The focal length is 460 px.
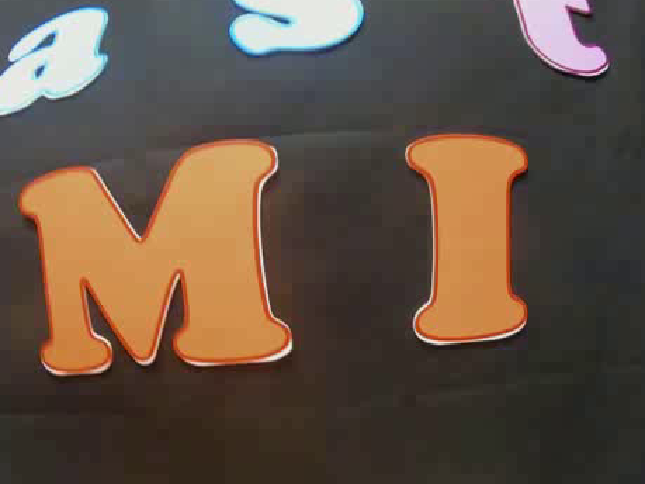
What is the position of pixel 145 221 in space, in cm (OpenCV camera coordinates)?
(-23.0, -4.0, 56.2)

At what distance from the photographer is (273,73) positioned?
0.586 m

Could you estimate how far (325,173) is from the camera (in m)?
0.571

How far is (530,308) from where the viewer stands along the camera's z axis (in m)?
0.563

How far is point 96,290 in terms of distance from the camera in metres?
0.552

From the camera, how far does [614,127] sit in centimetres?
58.6

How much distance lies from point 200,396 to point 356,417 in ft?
0.697

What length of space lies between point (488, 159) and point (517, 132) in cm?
7.2

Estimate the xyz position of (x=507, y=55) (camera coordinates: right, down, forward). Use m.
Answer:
(0.266, -0.342, 0.597)

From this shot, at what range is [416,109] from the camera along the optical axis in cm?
58.3

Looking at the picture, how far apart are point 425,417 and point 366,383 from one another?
0.102m

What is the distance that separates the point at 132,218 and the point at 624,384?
0.758 metres

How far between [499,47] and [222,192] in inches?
18.63

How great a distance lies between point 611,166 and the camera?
1.903 ft

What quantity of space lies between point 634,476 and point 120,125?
39.77 inches

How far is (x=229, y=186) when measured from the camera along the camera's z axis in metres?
0.566

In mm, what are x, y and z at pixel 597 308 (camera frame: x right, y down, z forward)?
(400, 89, 564)

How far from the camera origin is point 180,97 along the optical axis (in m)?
0.582
